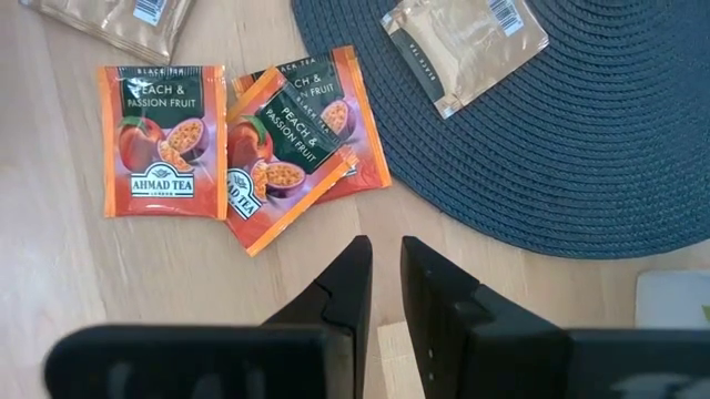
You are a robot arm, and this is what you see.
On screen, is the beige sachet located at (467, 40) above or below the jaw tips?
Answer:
above
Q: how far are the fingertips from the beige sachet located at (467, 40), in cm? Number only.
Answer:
14.6
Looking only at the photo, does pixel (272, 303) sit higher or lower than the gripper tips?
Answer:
lower
